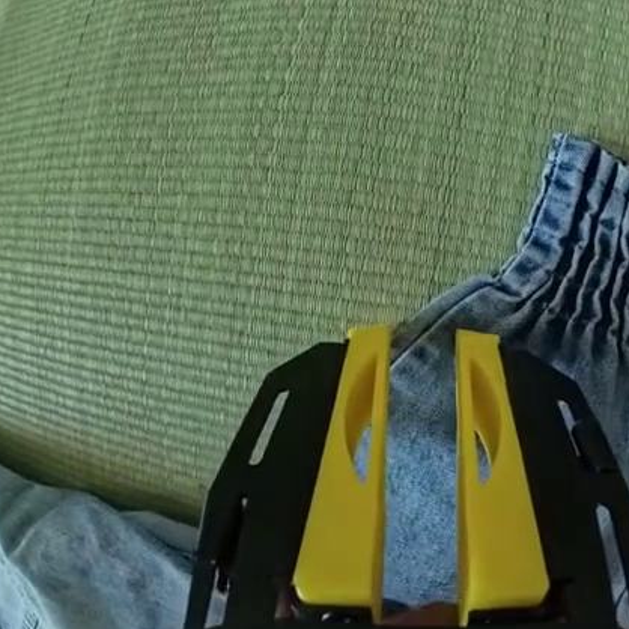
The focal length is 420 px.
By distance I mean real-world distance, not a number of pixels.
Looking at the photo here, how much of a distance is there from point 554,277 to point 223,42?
29.4cm

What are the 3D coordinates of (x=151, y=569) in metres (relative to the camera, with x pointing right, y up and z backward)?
(-0.146, -0.201, -0.307)

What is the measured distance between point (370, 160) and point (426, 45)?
0.090m

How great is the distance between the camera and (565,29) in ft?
0.720

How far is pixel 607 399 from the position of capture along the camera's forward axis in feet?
0.732

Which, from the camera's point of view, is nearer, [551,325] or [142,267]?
[551,325]

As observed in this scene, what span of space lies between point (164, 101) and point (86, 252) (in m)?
0.137

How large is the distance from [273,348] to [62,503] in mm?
266

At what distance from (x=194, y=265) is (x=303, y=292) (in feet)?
0.285

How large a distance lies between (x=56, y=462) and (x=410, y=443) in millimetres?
356

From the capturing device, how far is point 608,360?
0.222 metres

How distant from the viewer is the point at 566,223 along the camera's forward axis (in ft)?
0.733

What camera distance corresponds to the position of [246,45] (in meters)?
0.289

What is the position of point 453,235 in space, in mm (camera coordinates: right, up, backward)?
(85, 51, -254)

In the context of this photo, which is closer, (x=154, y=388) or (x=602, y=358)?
(x=602, y=358)

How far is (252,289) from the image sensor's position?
0.978 feet

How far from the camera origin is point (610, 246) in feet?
0.708

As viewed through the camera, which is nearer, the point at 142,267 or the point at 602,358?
the point at 602,358

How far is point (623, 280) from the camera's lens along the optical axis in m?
0.215

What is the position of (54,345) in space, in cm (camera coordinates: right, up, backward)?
(-24.4, -2.4, -36.7)

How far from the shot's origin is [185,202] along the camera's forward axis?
31.1cm
